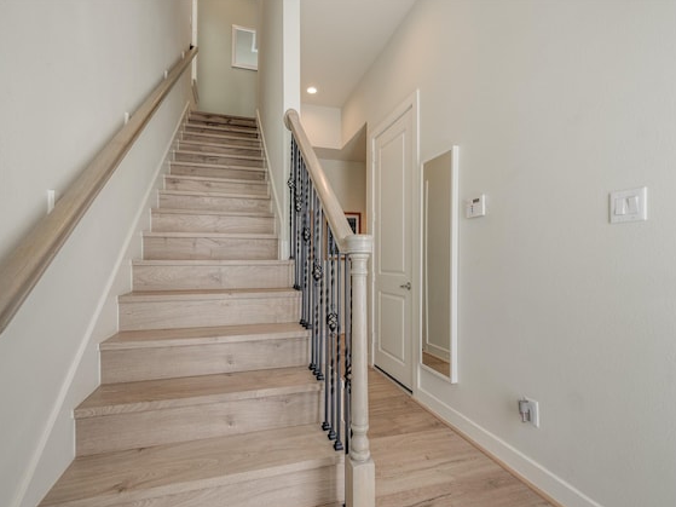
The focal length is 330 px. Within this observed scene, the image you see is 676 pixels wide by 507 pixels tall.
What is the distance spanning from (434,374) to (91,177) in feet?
7.57

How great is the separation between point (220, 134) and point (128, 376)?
10.2ft

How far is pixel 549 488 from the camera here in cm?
160

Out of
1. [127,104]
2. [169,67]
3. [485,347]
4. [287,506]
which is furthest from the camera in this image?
[169,67]

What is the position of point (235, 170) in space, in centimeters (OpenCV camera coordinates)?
(-95, -77, 303)

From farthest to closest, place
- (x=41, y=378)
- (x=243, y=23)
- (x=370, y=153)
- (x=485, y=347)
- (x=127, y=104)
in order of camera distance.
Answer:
(x=243, y=23) → (x=370, y=153) → (x=485, y=347) → (x=127, y=104) → (x=41, y=378)

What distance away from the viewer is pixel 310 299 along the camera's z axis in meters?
1.71

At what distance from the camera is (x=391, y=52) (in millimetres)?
3113

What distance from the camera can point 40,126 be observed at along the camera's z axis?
3.07 ft

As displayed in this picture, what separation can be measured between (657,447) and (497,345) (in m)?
0.73

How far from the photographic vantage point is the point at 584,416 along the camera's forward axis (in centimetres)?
146

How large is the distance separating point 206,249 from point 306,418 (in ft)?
4.13

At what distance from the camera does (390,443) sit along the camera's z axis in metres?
1.97

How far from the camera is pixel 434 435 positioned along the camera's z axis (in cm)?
211

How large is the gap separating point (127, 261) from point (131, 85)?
3.10ft

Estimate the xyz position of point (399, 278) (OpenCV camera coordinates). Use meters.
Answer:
(0.54, 0.22, 2.94)

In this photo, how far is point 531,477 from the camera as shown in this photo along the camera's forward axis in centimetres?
168

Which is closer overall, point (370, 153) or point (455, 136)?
point (455, 136)

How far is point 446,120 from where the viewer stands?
2.31m

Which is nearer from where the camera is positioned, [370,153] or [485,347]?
[485,347]

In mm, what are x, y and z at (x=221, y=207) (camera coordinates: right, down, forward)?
(-914, -361, 2577)

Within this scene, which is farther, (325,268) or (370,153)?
(370,153)

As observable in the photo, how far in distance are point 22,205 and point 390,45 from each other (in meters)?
3.20
